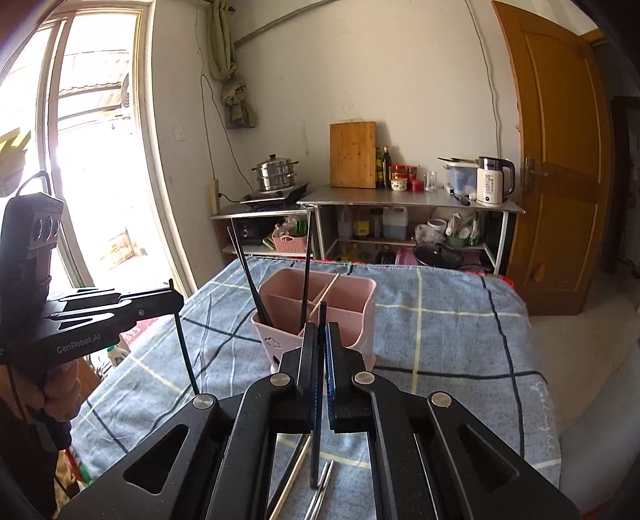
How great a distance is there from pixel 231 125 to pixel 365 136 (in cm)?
96.1

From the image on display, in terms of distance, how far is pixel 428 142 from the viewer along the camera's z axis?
1274 millimetres

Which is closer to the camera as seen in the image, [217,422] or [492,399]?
[217,422]

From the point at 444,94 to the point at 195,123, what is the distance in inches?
61.54

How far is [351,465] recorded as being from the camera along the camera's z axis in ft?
0.696

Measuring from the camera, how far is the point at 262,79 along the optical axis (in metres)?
1.385

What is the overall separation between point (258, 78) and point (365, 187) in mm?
1168

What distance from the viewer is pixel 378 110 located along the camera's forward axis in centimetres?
129.2

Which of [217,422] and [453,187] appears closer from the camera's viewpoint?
[217,422]

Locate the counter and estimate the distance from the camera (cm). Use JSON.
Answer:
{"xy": [460, 340], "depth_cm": 34.7}

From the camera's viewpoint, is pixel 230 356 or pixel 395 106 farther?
pixel 395 106

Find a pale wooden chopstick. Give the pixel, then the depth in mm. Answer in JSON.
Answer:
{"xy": [291, 479], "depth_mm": 201}

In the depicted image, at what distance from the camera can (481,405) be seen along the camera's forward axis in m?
0.237

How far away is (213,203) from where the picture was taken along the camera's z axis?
1.471 m

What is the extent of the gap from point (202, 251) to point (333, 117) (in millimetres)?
1235

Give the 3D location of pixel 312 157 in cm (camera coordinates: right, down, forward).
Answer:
(-4.3, -77.5, 158.8)

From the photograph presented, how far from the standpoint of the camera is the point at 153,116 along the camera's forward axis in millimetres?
948

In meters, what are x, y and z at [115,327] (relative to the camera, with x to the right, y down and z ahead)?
(-0.124, 0.036, 0.110)

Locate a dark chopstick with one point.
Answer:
(317,400)

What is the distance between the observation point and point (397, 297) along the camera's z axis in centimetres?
48.8
